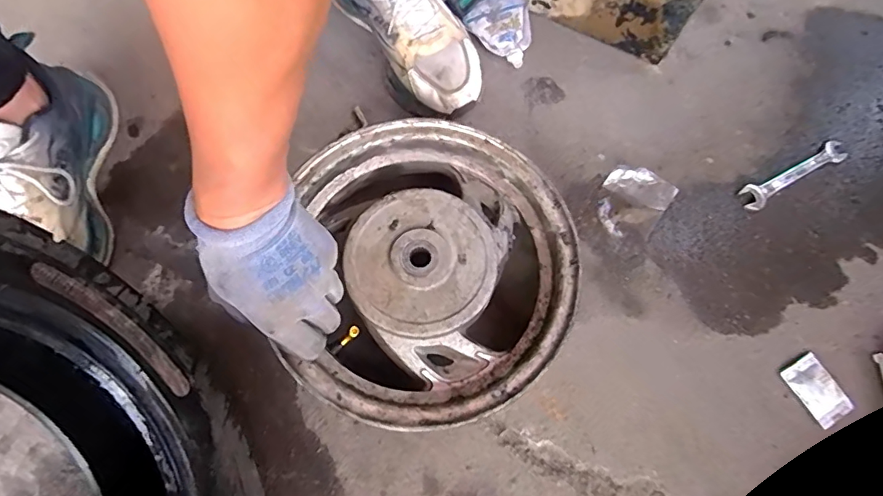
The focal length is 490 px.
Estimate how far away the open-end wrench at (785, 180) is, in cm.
52.1
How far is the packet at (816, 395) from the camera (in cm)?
45.5
